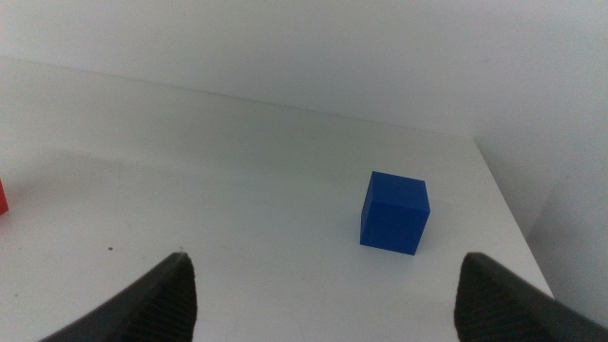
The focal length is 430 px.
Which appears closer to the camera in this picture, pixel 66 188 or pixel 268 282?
pixel 268 282

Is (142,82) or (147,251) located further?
(142,82)

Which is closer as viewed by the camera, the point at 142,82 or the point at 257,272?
the point at 257,272

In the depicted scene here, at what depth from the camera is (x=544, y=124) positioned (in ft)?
1.975

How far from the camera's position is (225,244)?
1.184ft

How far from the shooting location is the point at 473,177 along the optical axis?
0.529 meters

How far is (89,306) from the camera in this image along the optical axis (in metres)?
0.290

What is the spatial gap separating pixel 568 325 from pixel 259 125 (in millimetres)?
504

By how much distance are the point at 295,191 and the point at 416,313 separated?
17.4 centimetres

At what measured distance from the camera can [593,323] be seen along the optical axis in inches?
3.19

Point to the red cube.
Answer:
(0, 198)

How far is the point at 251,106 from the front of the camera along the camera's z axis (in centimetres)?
61.6

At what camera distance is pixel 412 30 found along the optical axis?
0.559 metres

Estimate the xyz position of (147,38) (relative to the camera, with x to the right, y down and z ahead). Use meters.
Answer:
(-0.210, -0.189, 0.604)

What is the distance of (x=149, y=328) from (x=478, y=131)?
0.611m

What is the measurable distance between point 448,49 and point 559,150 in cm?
22.5

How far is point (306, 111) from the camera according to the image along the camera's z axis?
62.8cm

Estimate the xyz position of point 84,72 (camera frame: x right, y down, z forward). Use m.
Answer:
(-0.313, -0.147, 0.632)
